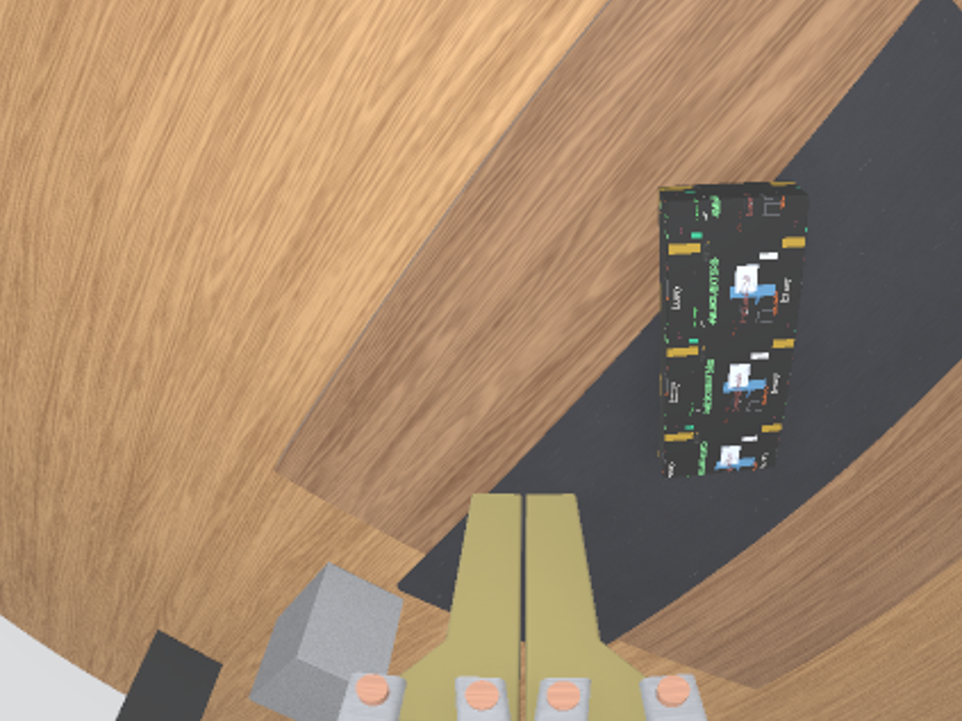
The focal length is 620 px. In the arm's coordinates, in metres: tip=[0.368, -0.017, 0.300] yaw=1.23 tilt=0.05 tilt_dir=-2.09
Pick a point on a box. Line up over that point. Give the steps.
Box: pixel (726, 321)
Where the gripper would land: (546, 148)
Offset right in the image ≈ 0.115 m
Offset up in the image ≈ -0.098 m
Image right, in the arm's axes = (cos(yaw), sin(yaw)) = (cos(1.23), sin(1.23)) = (0.334, 0.942)
Image up, in the arm's axes = (-sin(yaw), cos(yaw)) = (-0.942, 0.334)
Move = offset right × image right + offset up × image up = 0.115 × (0.334, 0.942) + (-0.098) × (-0.942, 0.334) = (0.131, 0.076) m
New position = tip + move = (0.368, -0.017) + (0.131, 0.076) = (0.499, 0.059) m
Length of the move = √(0.131² + 0.076²) = 0.151 m
Lined up before moving (within 0.02 m)? 0.151 ≥ 0.02, so no
